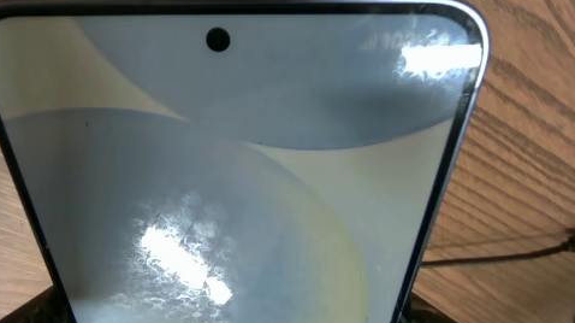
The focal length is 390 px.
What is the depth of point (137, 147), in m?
0.066
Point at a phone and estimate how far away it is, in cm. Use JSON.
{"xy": [229, 127], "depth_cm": 6.2}
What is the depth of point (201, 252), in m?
0.078
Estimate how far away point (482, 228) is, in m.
0.252
